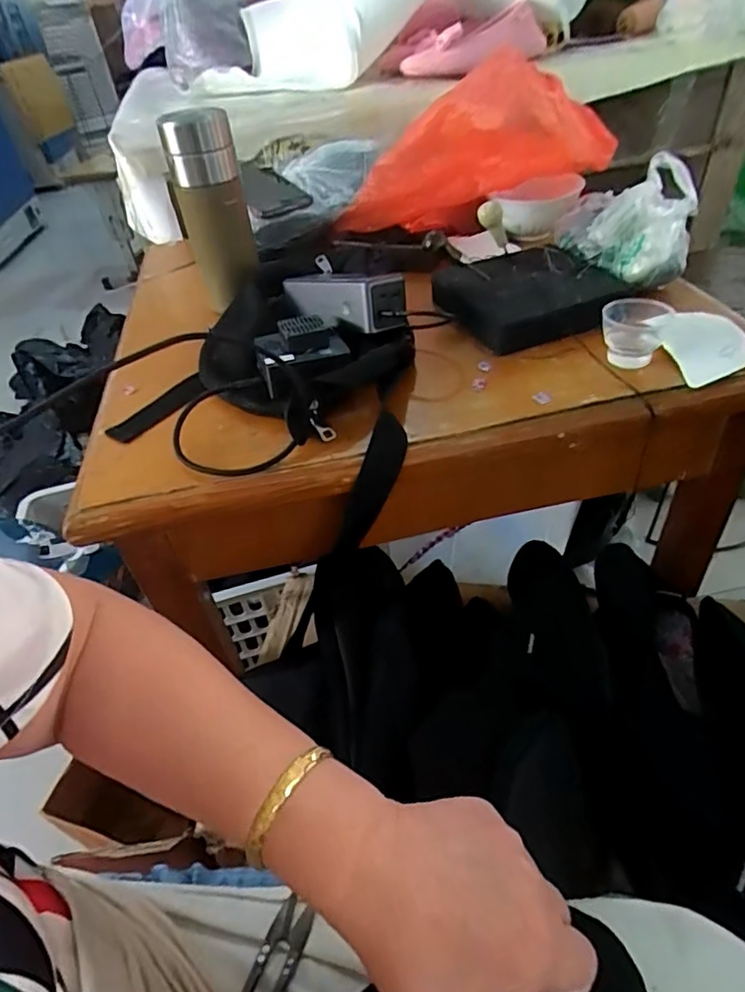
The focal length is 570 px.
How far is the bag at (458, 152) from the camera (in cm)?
69.2
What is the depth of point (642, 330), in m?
0.487
